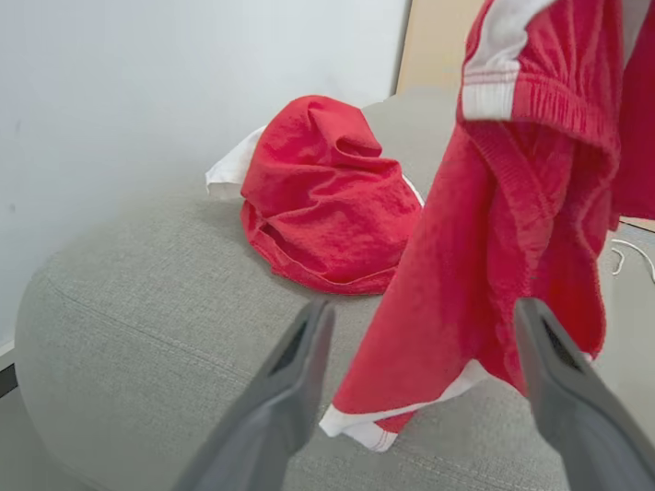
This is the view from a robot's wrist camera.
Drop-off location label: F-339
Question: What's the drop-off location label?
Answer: F-339

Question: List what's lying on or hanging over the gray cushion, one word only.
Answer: Clothing

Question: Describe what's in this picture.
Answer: Two gray gripper fingers reach toward red fabric with white trim, with one piece bunched up on a rounded gray cushioned surface and another hanging over it.

Question: Given 10 centimetres, is the red garment at 533,202 nearer the camera than that? (Y/N)
Answer: N

Question: depth of pixel 274,296
Give it in cm.
Answer: Close to 39.7 centimetres.

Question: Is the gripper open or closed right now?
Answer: The gripper is open, with its two fingers spread apart.

Question: Tell me the distance from the viewpoint to the seat at 146,321. Give it in cm.
Answer: The seat at 146,321 sits about 39.1 centimetres away.

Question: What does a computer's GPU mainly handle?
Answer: Graphics and parallel computation

